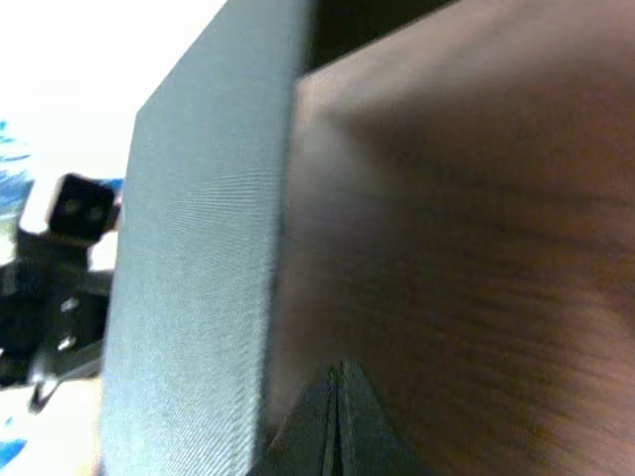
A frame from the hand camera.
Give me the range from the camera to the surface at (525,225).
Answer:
Roughly 12.9cm.
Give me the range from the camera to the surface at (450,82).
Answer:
Roughly 16.4cm.
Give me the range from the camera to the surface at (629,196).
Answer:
Roughly 10.6cm.
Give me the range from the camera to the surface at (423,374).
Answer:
Roughly 15.4cm.
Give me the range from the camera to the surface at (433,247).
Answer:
Roughly 15.9cm.
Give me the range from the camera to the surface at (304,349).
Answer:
Roughly 22.2cm.
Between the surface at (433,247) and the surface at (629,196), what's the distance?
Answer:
Approximately 6.6cm.
